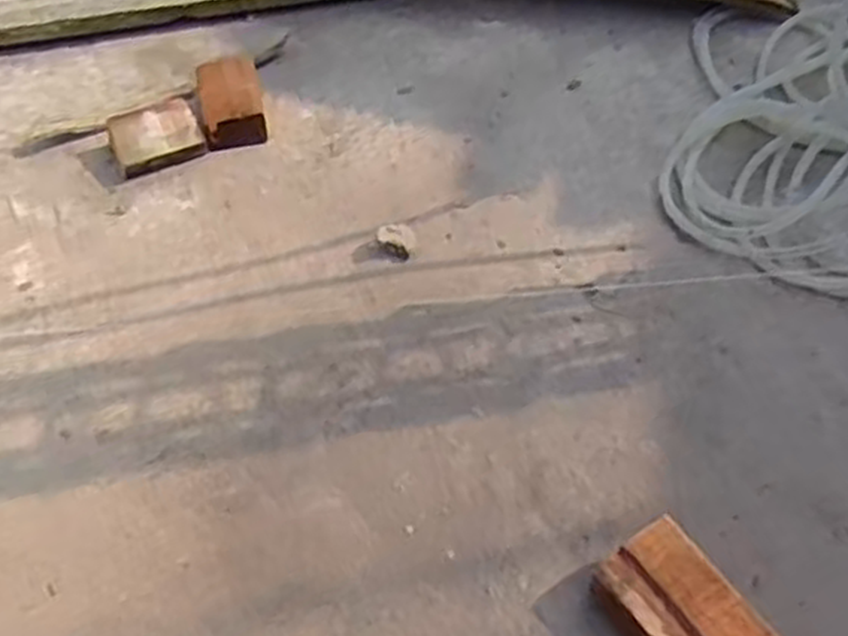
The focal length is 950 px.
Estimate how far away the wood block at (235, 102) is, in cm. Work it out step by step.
Opposite edges: (224, 56), (239, 147)
Physical size ≈ 9.4 cm
Apparent size = √((239 - 224)² + (147 - 56)²) = 92 px
Depth = focal length × physical size / apparent size = 950 × 9.4 / 92 = 97.1 cm
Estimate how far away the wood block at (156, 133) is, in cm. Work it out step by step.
Opposite edges: (111, 152), (199, 122)
Physical size ≈ 9.2 cm
Apparent size = √((199 - 111)² + (152 - 122)²) = 93 px
Depth = focal length × physical size / apparent size = 950 × 9.2 / 93 = 94.0 cm
